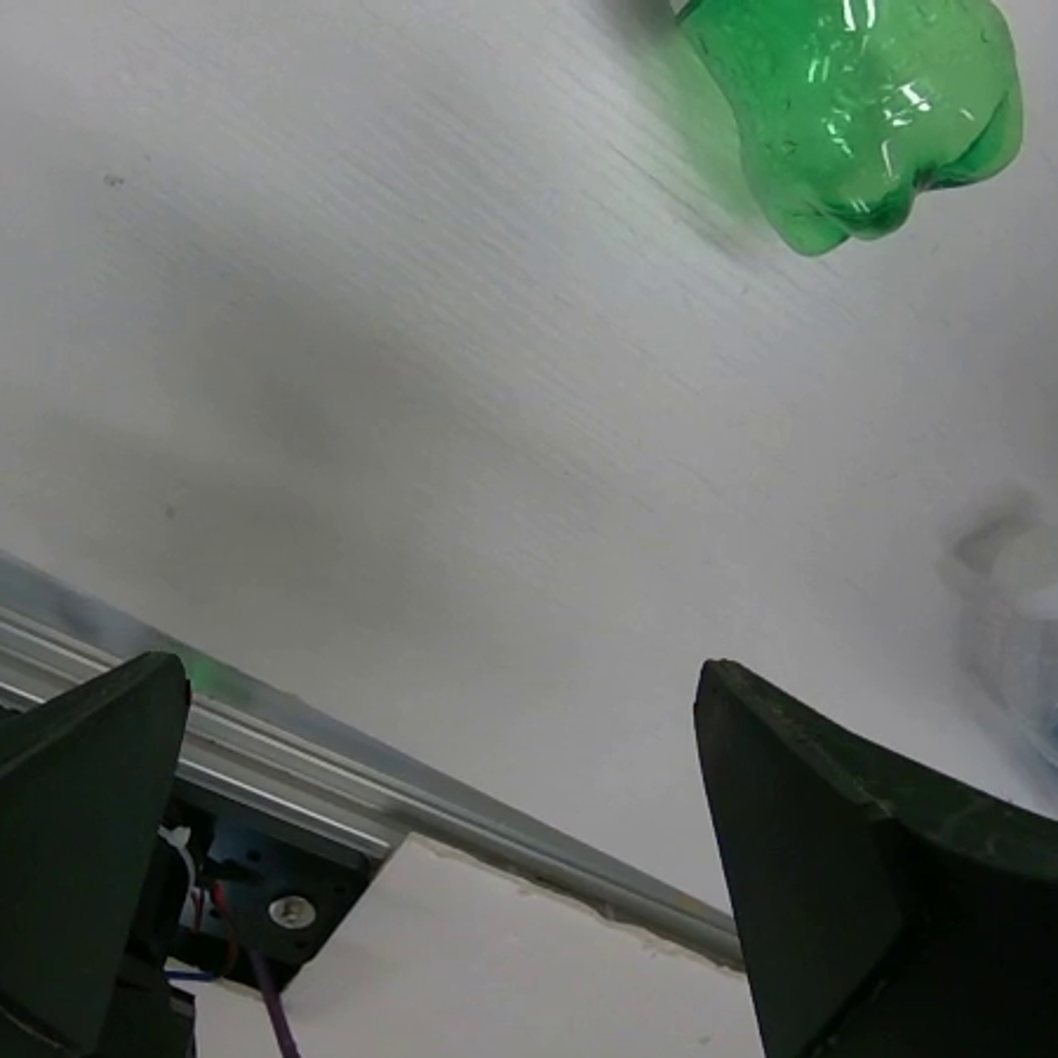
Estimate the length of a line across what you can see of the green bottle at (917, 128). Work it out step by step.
Physical size ≈ 6.2 cm
Opposite edges: (739, 128), (1021, 128)
Size in pixels = 1021 − 739 = 282 px
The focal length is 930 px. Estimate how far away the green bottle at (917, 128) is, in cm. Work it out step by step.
Distance from the camera = focal length × physical size ÷ size in pixels = 930 × 6.2 ÷ 282 = 20.4 cm
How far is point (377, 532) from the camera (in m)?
0.322
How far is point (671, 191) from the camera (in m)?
0.269
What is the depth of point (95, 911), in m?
0.117
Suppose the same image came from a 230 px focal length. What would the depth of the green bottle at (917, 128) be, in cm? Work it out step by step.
Distance from the camera = focal length × physical size ÷ size in pixels = 230 × 6.2 ÷ 282 = 5.1 cm
